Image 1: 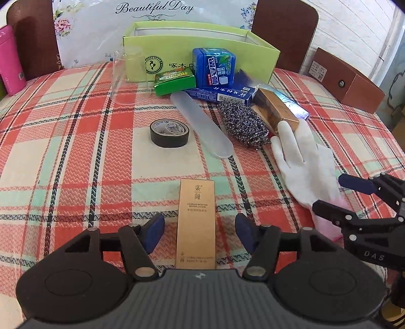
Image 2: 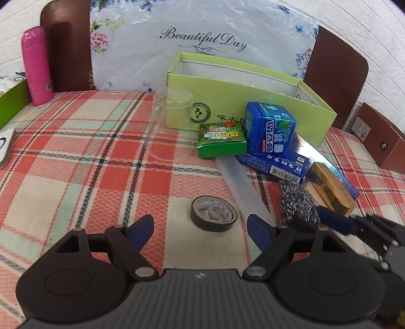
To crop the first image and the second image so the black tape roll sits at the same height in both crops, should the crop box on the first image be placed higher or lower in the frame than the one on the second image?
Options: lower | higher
higher
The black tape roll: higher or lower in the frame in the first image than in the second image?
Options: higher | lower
higher
